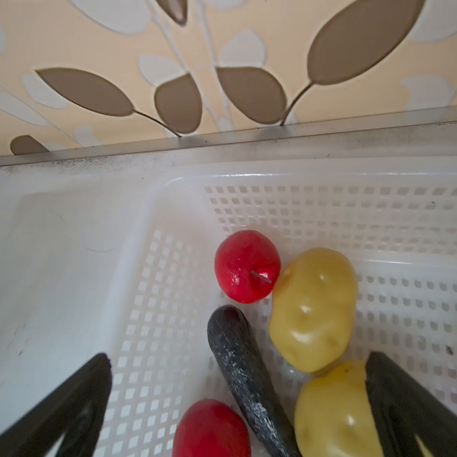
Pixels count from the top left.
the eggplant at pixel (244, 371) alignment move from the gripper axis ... right by 1 centimetre, then down by 11 centimetres
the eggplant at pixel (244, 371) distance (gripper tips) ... 13 centimetres
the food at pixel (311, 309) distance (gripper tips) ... 12 centimetres
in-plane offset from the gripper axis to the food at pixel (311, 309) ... right by 6 centimetres, down by 6 centimetres
